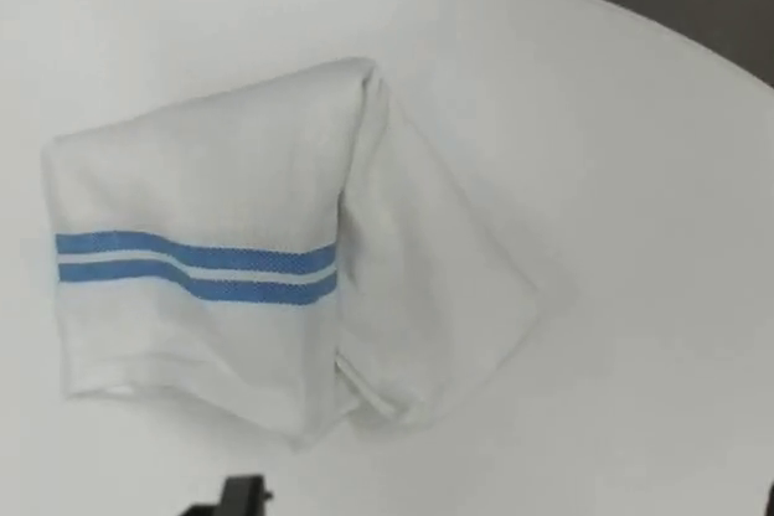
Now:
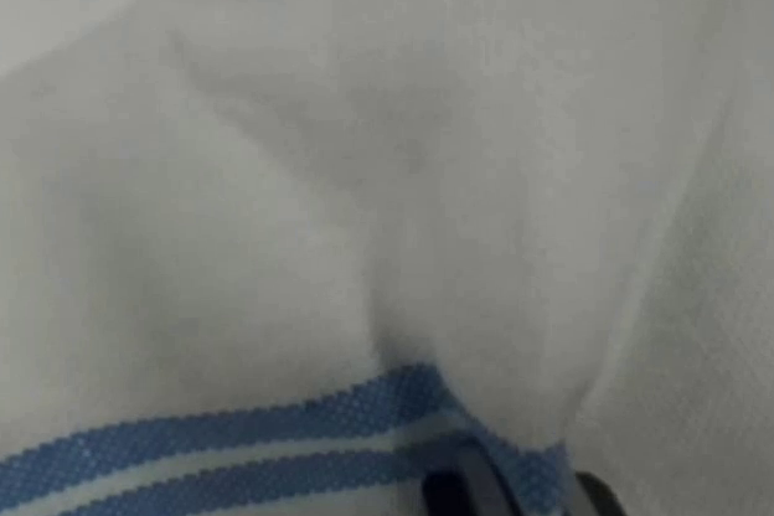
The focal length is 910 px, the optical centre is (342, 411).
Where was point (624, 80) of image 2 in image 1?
[494, 82]
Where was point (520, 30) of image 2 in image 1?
[455, 69]
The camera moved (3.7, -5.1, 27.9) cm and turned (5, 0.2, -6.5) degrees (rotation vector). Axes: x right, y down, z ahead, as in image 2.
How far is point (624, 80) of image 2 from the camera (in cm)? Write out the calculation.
Match in image 1: (494, 82)
Lens distortion: small
With the camera's turn undone = (494, 82) rotated by (-5, -0.2, 6.5) degrees = (518, 188)
Parallax in y = 188 - 80 = 108 px
Pixels from centre = 188 - 411 = -223 px
Depth = (focal length * move down - pixels from centre * move ahead) / parallax = (910 * (-5.1) - (-223) * 27.9) / 108 = (-4641 - (-6221.7)) / 108 = 1580.7 / 108 = 14.6 cm
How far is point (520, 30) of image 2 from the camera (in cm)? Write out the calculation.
Match in image 1: (455, 69)
Lens distortion: small
With the camera's turn undone = (455, 69) rotated by (-5, -0.2, 6.5) degrees = (481, 171)
Parallax in y = 171 - 30 = 141 px
Pixels from centre = 171 - 411 = -240 px
Depth = (focal length * move down - pixels from centre * move ahead) / parallax = (910 * (-5.1) - (-240) * 27.9) / 141 = (-4641 - (-6696)) / 141 = 2055 / 141 = 14.6 cm
